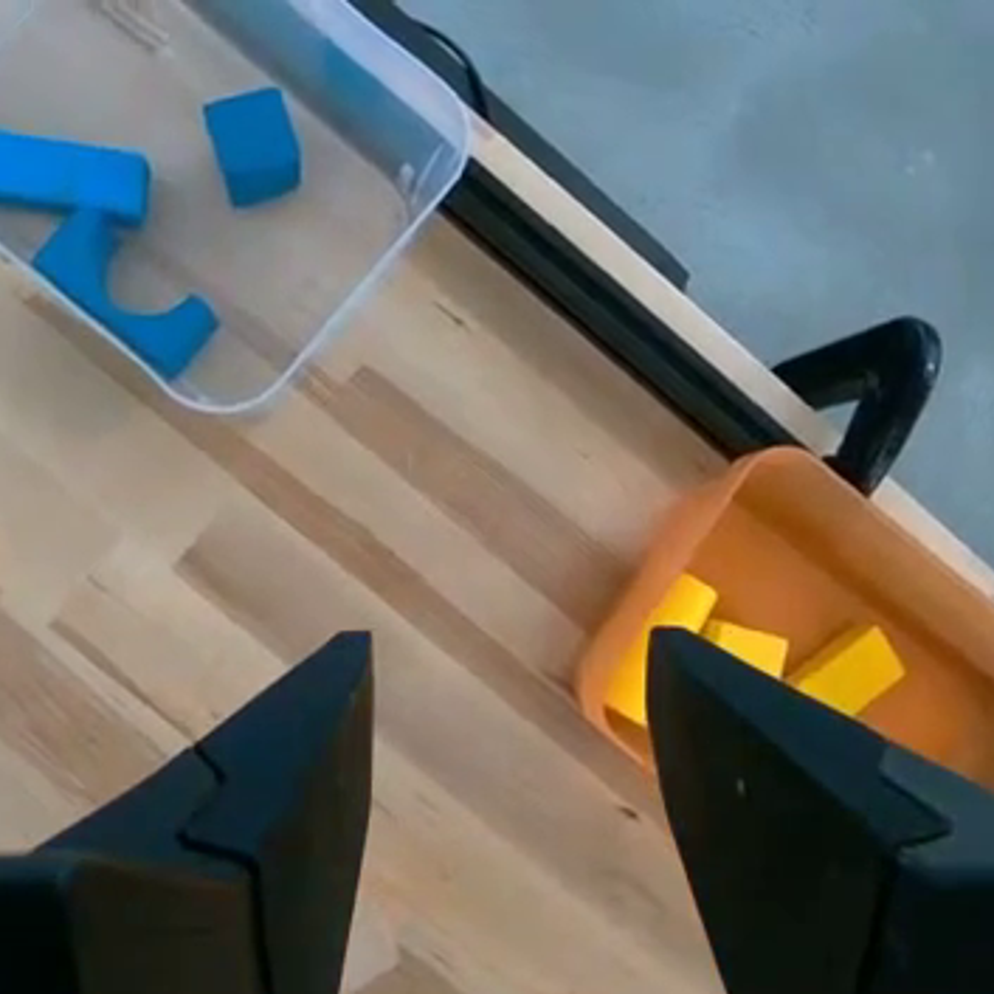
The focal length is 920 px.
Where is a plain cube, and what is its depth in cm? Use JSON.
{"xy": [243, 116], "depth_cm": 34.5}
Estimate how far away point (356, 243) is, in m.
0.384
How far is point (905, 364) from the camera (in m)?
0.372
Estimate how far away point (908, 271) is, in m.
1.416
